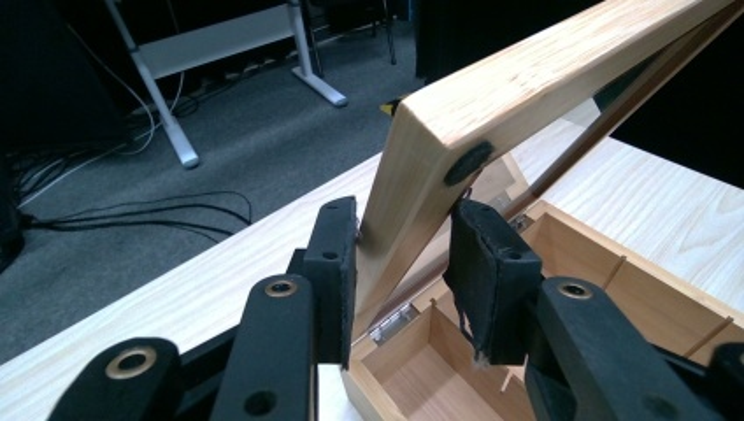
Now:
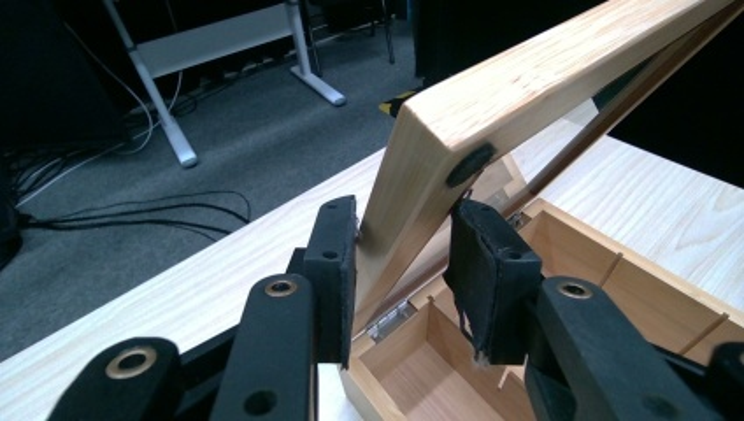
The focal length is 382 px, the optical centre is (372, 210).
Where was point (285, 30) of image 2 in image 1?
[286, 31]
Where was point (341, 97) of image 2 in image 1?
[342, 98]
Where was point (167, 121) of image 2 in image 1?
[169, 122]
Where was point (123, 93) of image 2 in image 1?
[125, 94]
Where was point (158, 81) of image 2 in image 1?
[160, 82]
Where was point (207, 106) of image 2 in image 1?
[209, 106]
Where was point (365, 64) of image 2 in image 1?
[367, 64]
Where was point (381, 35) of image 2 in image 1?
[383, 36]
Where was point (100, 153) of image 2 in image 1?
[102, 154]
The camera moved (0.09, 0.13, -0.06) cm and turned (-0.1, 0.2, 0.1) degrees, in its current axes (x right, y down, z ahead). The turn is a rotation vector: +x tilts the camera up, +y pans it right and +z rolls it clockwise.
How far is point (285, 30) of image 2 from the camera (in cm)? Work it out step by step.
Same point in image 1: (286, 31)
Lens distortion: small
Corrected for the turn = (286, 31) rotated by (0.1, -0.2, -0.1) degrees = (284, 30)
Shift in x = 284 − 285 = -1 px, too small to triangulate
Depth by eye ≈ 201.9 cm
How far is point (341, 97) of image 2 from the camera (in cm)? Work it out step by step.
Same point in image 1: (342, 98)
Lens distortion: small
Corrected for the turn = (342, 98) rotated by (0.1, -0.2, -0.1) degrees = (340, 97)
Shift in x = 340 − 341 = -1 px, too small to triangulate
Depth by eye ≈ 196.1 cm
